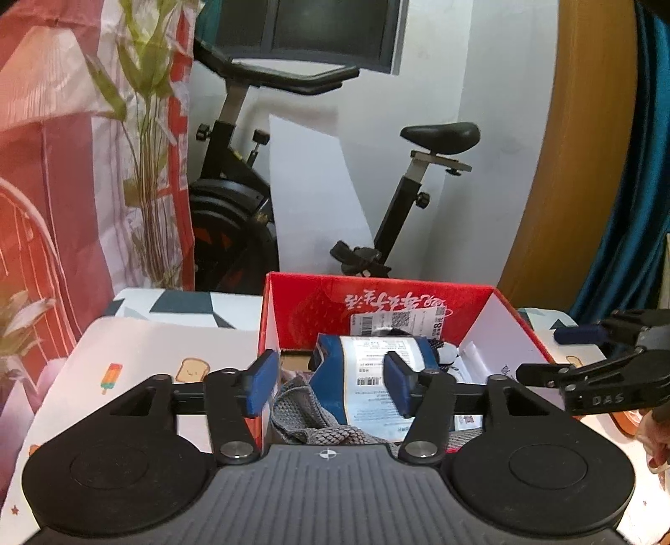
<question>Would you say the surface at <371, 136> sits under 23 inches away from the camera?</question>
<answer>No</answer>
<question>Camera distance of the surface at <266, 229>?</question>
<answer>36.4 inches from the camera.</answer>
<question>Determine the additional camera distance of the surface at <242, 159> over the surface at <398, 301>.</question>
<answer>By about 17.9 inches.</answer>
<question>Depth comparison between the surface at <331, 394> and the surface at <248, 75>: which is farther?</question>
<answer>The more distant is the surface at <248, 75>.</answer>
<question>Camera-to-surface at <120, 73> range?</question>
<answer>The camera is 13.3 inches from the surface at <120, 73>.</answer>
